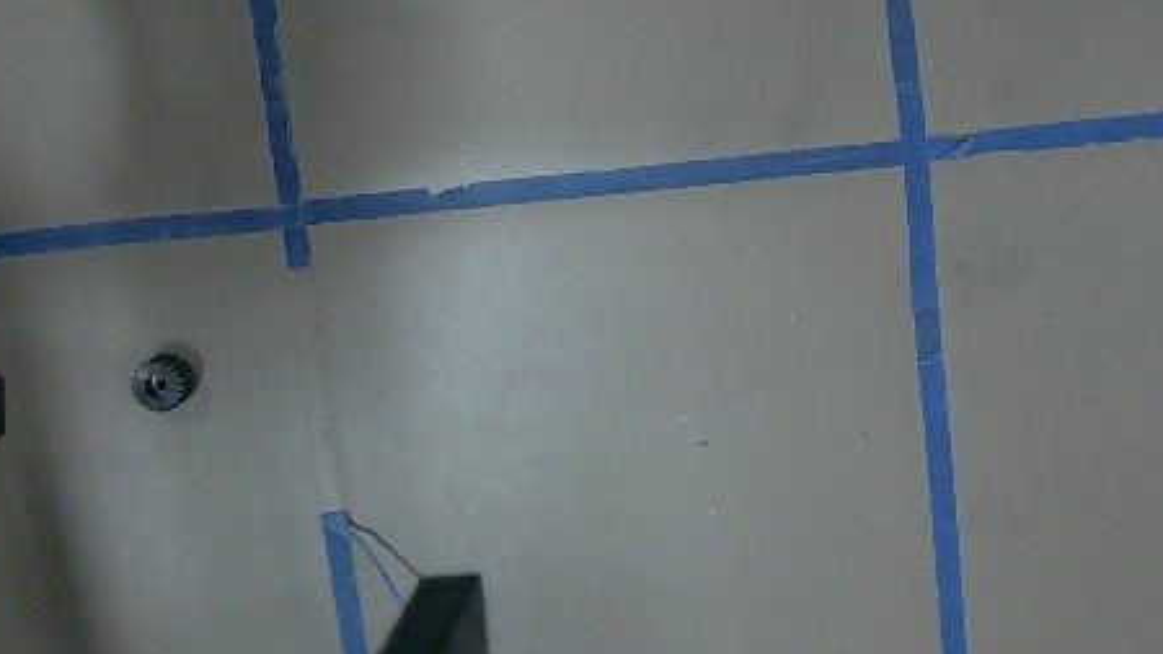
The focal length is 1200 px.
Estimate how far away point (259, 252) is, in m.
0.476
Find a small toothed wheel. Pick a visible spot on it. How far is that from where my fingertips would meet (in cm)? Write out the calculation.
Where the fingertips would meet: at (843, 595), depth ≈ 16.0 cm
Small toothed wheel: at (166, 381), depth ≈ 47.8 cm
Ahead = object depth - fingertip depth = 47.8 - 16.0 = 31.8 cm
Right of the fingertips ≈ -24.6 cm
Down from the fingertips ≈ 2.9 cm
Total distance = √(ahead² + right² + down²) = √(31.8² + (-24.6)² + 2.9²) = 40.3 cm
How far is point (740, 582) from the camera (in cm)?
49.2
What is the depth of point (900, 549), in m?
0.489
